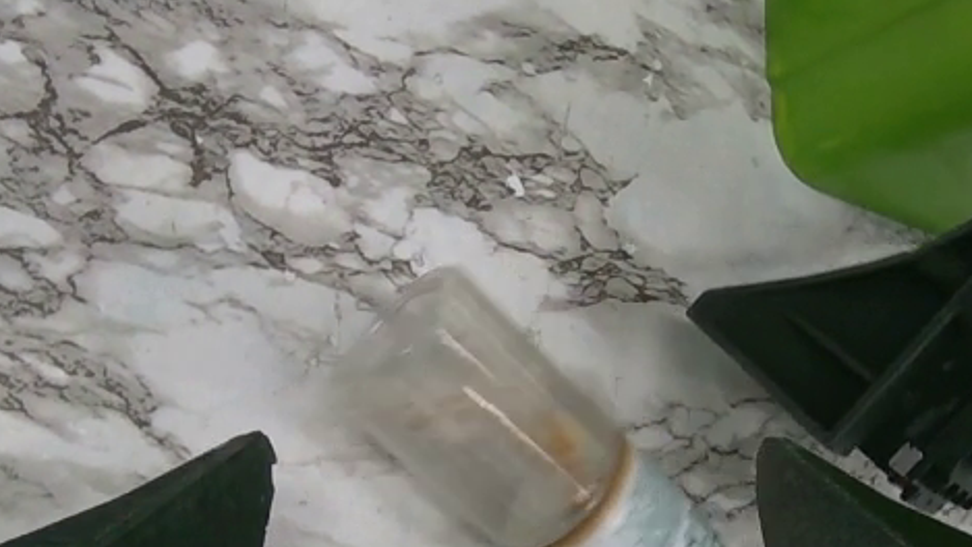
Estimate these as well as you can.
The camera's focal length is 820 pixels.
Question: The arm nudges the bottle seen at (444, 384) directly toward the marble. In which image direction does the bottle seen at (444, 384) move, right or left?
[a] right
[b] left
Answer: [b]

Question: On a slide of this picture viewed from its reverse side, which way from the marble is the bottle seen at (444, 384), left or right?
[a] right
[b] left
Answer: [b]

